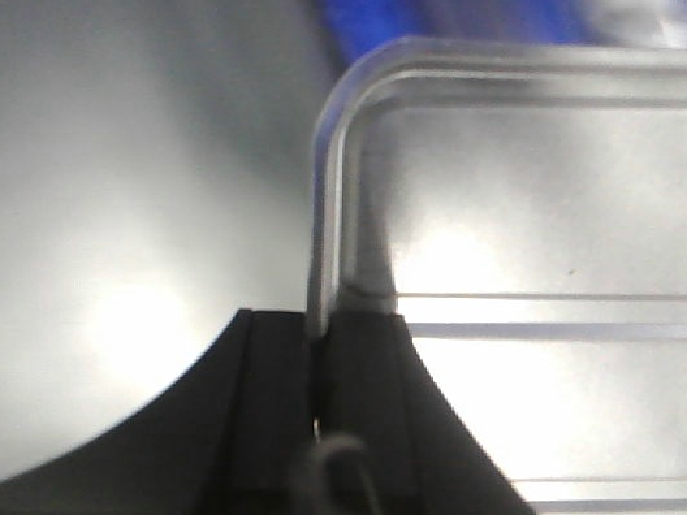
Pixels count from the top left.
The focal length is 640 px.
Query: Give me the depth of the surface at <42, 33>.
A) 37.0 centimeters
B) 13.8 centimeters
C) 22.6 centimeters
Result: C
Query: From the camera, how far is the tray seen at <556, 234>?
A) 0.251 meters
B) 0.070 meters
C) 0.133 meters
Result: C
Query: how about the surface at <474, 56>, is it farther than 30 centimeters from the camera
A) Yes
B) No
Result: B
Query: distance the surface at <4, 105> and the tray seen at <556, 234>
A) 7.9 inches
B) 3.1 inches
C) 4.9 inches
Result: A
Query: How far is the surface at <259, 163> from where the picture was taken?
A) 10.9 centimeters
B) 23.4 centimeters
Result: B
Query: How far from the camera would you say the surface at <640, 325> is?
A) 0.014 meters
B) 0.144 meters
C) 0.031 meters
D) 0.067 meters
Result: B
